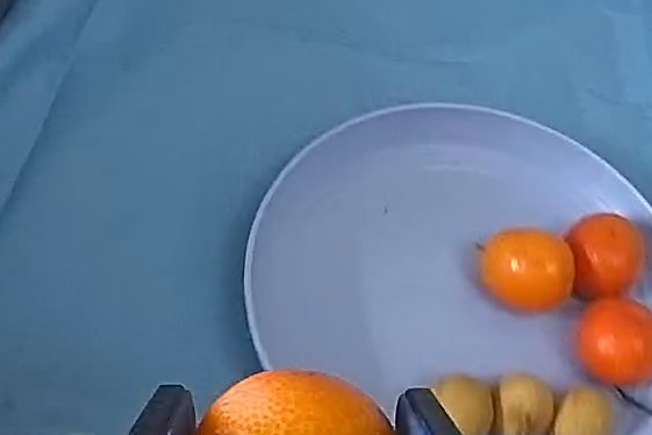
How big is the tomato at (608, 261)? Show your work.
Real span ≈ 3.6 cm
Edges: (599, 213), (614, 294)
Span in pixels = √((614 - 599)² + (294 - 213)²) = 82 px
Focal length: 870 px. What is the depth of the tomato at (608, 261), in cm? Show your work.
Depth = focal length · real span / span in pixels = 870 · 3.6 / 82 = 38.2 cm
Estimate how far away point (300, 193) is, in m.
0.36
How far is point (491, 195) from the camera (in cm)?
39.0
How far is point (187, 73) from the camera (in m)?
0.42
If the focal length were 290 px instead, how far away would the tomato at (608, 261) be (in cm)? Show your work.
Depth = focal length · real span / span in pixels = 290 · 3.6 / 82 = 12.7 cm
